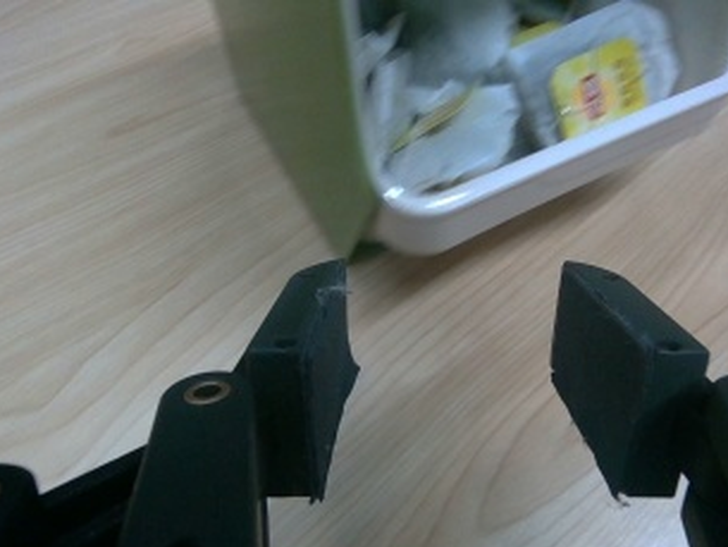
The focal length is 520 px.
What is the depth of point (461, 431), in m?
0.165
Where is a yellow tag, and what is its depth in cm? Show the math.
Location: (597, 84)
Edge pixels: (554, 104), (641, 69)
Apparent size = √((641 − 554)² + (104 − 69)²) = 94 px
Actual size ≈ 3.3 cm
Depth = focal length × actual size / apparent size = 520 × 3.3 / 94 = 18.3 cm
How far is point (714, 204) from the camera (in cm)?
21.8
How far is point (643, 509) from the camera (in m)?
0.152
